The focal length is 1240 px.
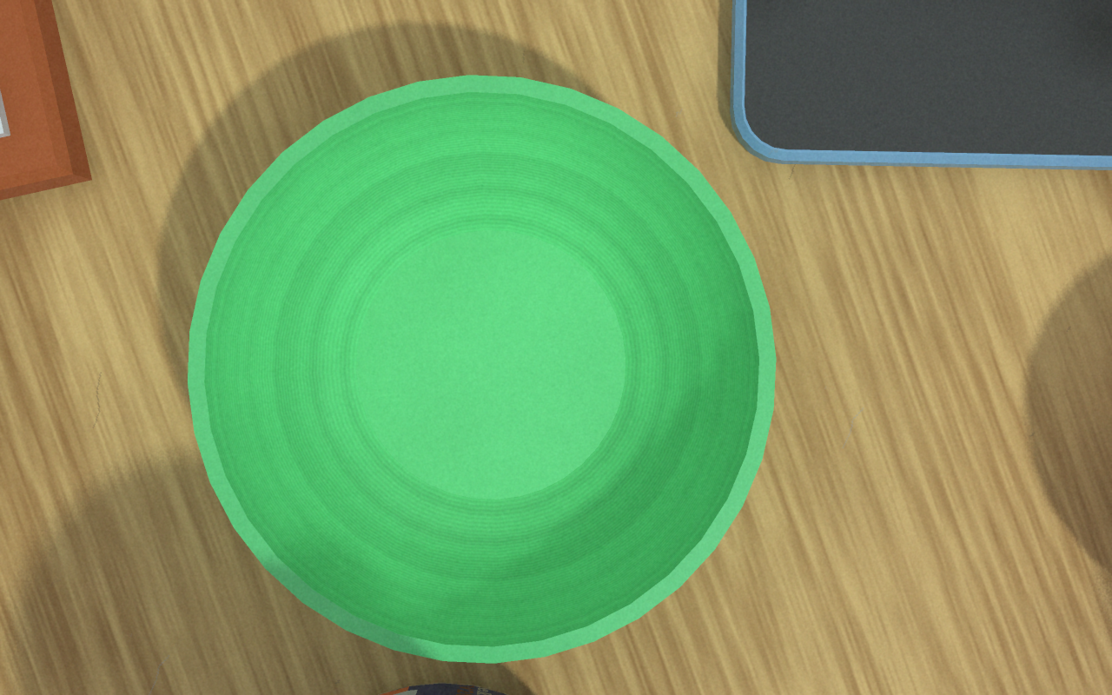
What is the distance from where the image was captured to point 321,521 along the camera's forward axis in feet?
0.774

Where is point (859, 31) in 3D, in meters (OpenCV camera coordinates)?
(0.060, -0.063, 0.246)

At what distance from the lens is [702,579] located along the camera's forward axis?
256 millimetres

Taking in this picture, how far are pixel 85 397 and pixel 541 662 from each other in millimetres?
109

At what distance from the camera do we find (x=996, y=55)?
9.69 inches

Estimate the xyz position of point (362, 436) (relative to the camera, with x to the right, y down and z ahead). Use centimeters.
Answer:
(-3.9, 1.8, 25.0)

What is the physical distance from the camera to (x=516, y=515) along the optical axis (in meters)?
0.249

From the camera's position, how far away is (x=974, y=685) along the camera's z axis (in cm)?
25.7

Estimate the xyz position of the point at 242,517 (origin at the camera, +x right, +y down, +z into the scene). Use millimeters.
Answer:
(-56, 30, 221)

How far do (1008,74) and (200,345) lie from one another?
16.5cm

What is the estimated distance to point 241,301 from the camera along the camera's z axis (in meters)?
0.228

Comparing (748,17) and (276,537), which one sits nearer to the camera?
(276,537)

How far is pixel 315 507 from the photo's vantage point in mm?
237

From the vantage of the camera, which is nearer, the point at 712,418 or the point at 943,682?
the point at 712,418

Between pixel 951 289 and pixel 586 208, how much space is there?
0.256ft

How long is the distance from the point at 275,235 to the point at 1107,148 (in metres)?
0.164

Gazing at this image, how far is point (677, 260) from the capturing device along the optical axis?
0.777 ft

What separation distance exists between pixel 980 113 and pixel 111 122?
0.578ft

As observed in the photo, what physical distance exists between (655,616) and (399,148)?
0.355 feet

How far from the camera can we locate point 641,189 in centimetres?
23.2
